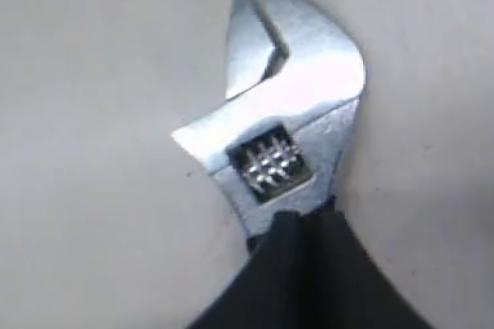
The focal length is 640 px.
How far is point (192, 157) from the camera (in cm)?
16.8
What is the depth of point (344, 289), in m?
0.09
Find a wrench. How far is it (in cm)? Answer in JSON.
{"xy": [280, 113], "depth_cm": 15.5}
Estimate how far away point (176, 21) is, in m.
0.17
